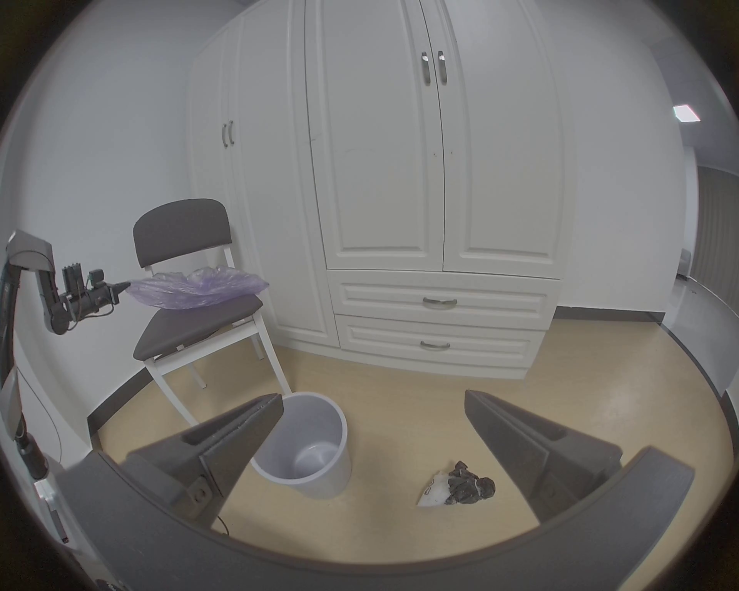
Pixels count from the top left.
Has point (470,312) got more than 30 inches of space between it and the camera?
No.
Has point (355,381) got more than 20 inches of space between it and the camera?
Yes.
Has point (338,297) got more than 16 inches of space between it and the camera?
Yes.
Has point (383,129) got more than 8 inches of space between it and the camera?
Yes.
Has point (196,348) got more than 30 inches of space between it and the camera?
No.
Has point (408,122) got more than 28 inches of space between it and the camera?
No.
